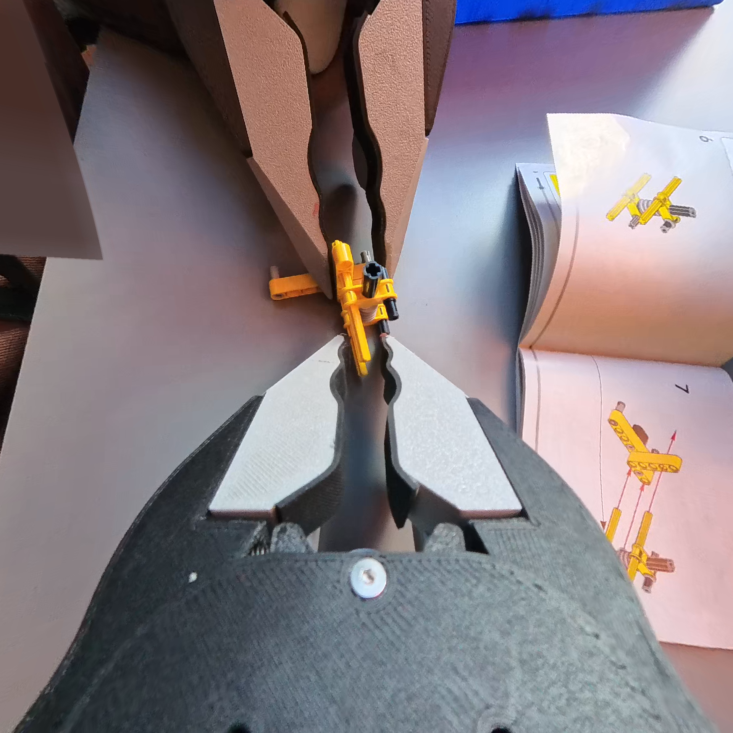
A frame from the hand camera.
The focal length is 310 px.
Q: Is the gap between the camera and the orange beam at (x=293, y=286) smaller than 14 inches? True or false?
A: true
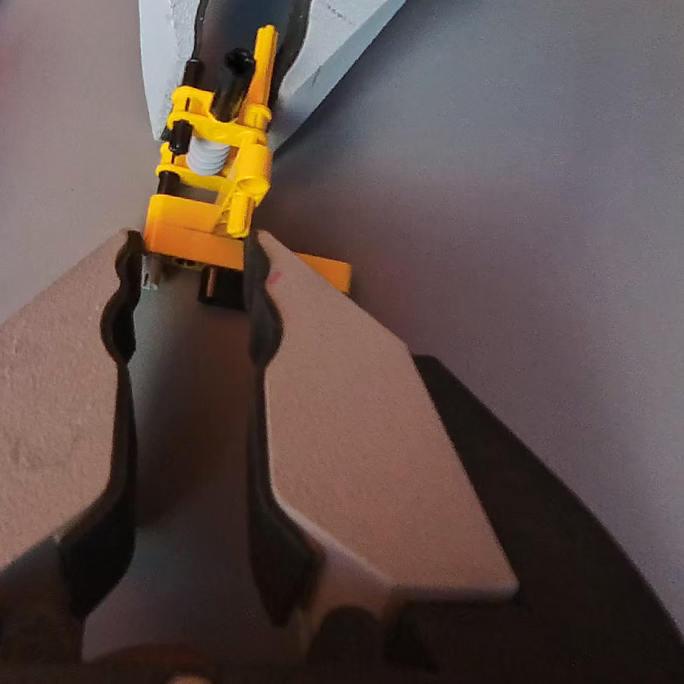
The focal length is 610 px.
Q: Is the gap between the camera and the grey worm gear at (x=209, y=156) smaller than 4 inches? True or false?
A: false
